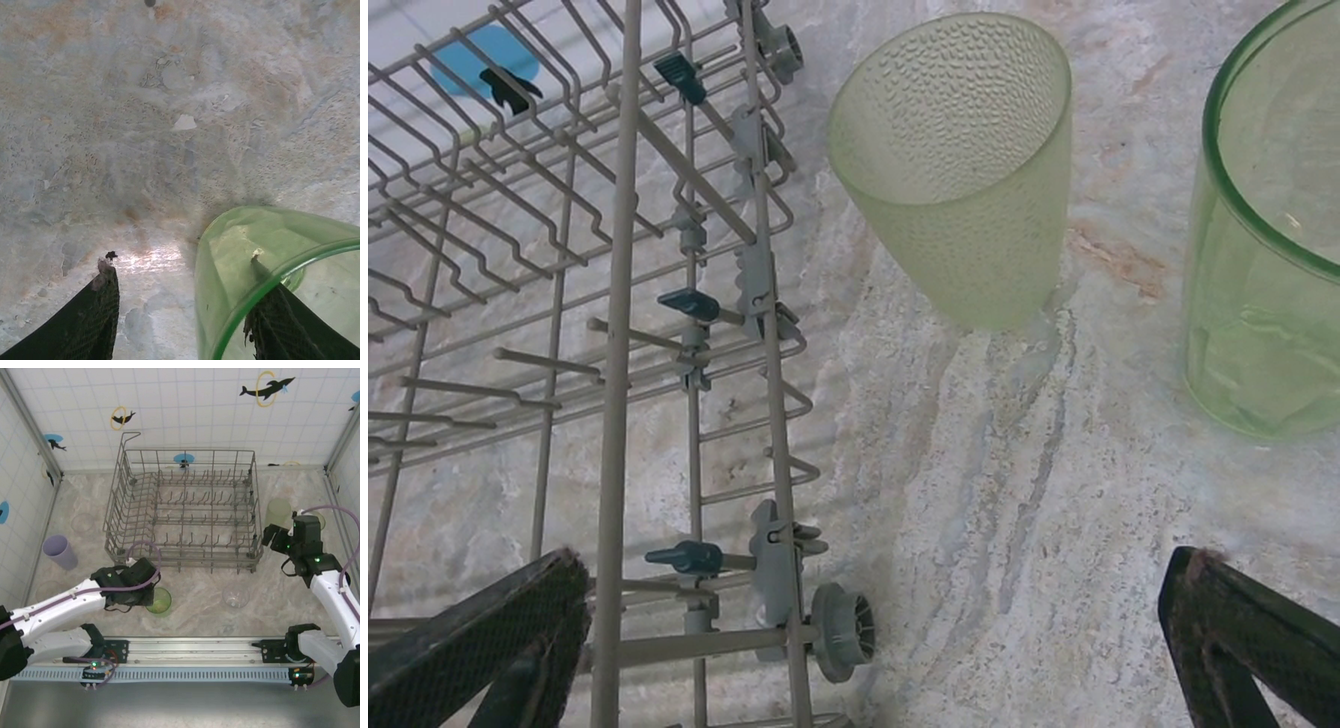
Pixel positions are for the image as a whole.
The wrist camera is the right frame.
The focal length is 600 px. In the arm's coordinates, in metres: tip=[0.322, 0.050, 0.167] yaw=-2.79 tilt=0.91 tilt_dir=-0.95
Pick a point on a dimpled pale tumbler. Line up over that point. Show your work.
Dimpled pale tumbler: at (960, 167)
Where the gripper would land: (1006, 604)
Offset right in the picture ≈ 0.005 m, ignoring height (the point only appears left of the landing spot because of the viewpoint)
Offset up in the picture ≈ 0.173 m
Picture right, in the arm's axes = (cos(yaw), sin(yaw)) = (cos(-2.79), sin(-2.79)) = (-0.939, -0.344)
Picture up, in the arm's axes = (-sin(yaw), cos(yaw)) = (0.344, -0.939)
Move = offset right × picture right + offset up × picture up = 0.005 × (-0.939, -0.344) + 0.173 × (0.344, -0.939) = (0.055, -0.164) m
Target = tip + move = (0.322, 0.050) + (0.055, -0.164) = (0.377, -0.114) m
Length of the move = √(0.055² + (-0.164)²) = 0.173 m
Already lined up (within 0.02 m)? 0.173 ≥ 0.02, so no
